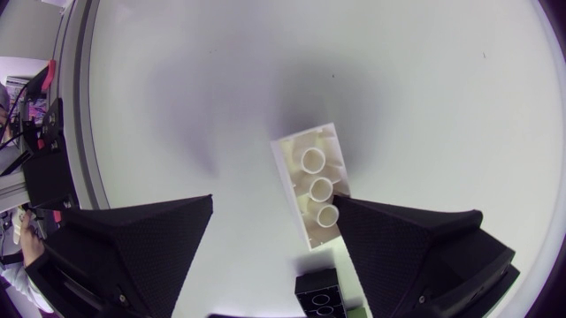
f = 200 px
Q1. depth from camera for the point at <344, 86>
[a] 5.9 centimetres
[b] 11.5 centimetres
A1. [b] 11.5 centimetres

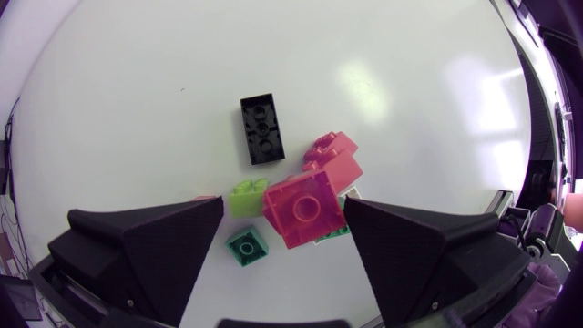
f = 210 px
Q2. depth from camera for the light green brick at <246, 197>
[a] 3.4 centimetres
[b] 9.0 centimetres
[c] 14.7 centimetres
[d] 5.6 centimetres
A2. [c] 14.7 centimetres

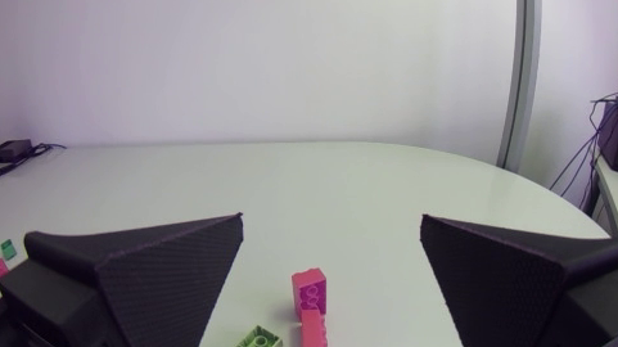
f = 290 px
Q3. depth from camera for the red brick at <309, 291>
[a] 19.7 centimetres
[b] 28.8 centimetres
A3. [b] 28.8 centimetres

